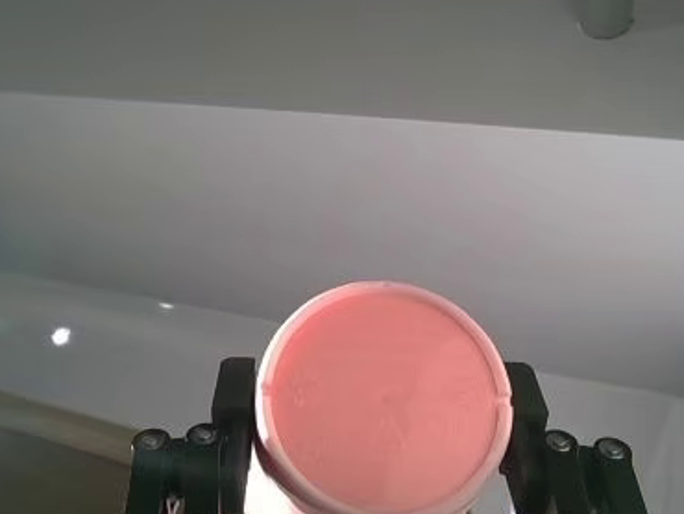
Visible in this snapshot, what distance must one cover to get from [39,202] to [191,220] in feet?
0.961

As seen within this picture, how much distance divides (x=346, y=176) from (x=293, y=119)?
98 millimetres

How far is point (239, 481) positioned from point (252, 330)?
3.925 ft

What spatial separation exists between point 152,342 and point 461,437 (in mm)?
1313

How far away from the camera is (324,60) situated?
2.674 ft

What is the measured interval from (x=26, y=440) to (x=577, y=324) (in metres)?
1.074

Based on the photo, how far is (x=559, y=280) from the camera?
885 millimetres

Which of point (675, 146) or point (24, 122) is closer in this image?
point (675, 146)

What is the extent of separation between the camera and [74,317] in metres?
1.465

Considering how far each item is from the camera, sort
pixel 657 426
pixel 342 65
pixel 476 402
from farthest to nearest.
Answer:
pixel 657 426
pixel 342 65
pixel 476 402

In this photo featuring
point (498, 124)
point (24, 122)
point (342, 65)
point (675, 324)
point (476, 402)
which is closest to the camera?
point (476, 402)

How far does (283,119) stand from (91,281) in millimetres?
801

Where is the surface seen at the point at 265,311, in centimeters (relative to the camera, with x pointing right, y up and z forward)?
(-13.5, -9.7, 127.7)

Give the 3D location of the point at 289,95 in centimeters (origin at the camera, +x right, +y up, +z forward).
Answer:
(-5.7, 17.4, 79.6)

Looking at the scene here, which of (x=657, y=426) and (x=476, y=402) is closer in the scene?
(x=476, y=402)

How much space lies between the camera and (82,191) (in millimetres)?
1087

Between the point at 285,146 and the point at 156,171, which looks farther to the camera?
the point at 156,171

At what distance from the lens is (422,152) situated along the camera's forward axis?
760mm

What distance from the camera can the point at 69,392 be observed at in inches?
55.73

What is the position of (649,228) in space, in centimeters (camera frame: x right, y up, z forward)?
(31.1, 2.8, 74.4)

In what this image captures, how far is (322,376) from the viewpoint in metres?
0.148

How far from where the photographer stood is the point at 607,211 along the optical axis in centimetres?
74.3

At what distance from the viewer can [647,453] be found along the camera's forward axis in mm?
1052
